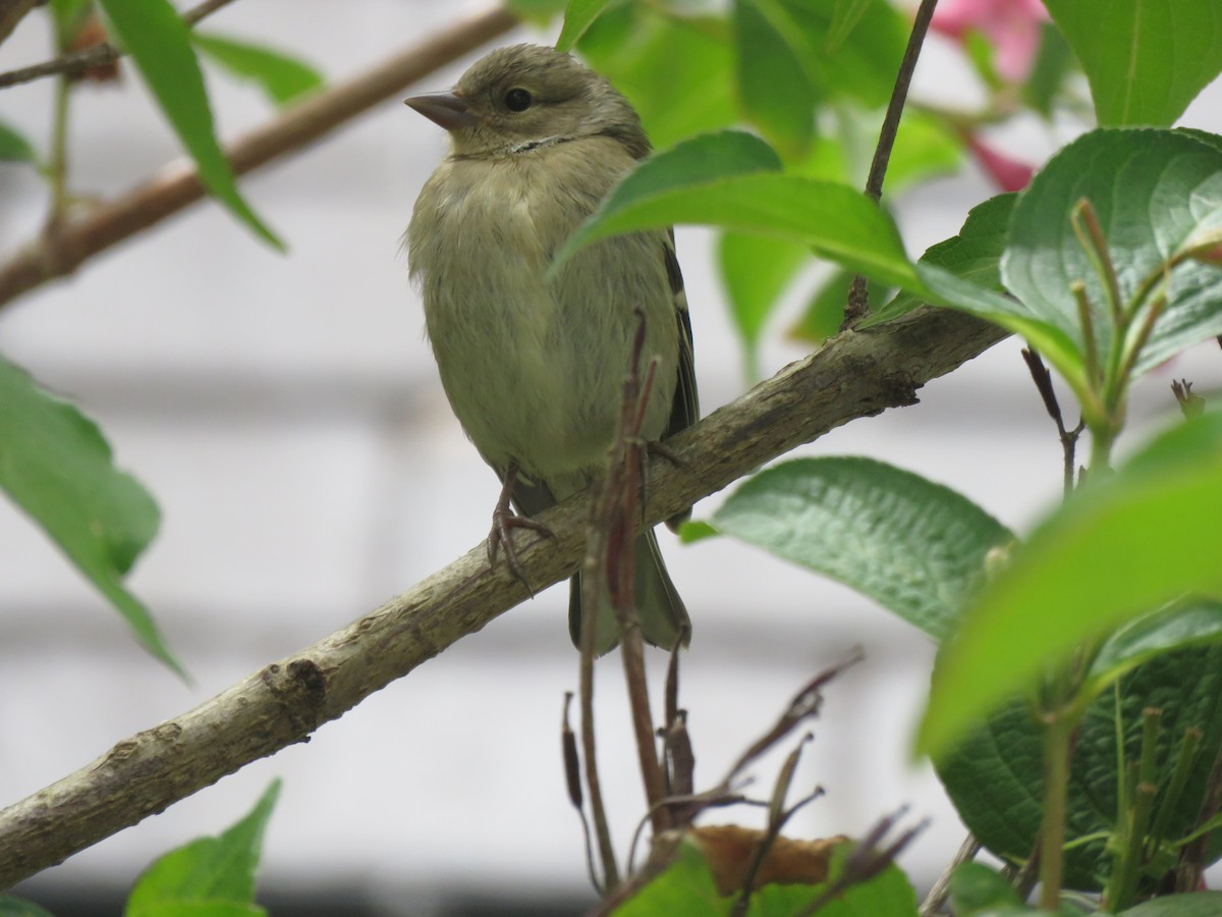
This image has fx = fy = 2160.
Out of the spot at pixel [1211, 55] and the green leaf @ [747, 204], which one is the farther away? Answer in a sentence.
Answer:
The spot at pixel [1211, 55] is further.
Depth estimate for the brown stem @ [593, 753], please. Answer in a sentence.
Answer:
It's roughly 16.3 inches from the lens.
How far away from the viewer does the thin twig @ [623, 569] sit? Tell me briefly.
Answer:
About 16.7 inches.
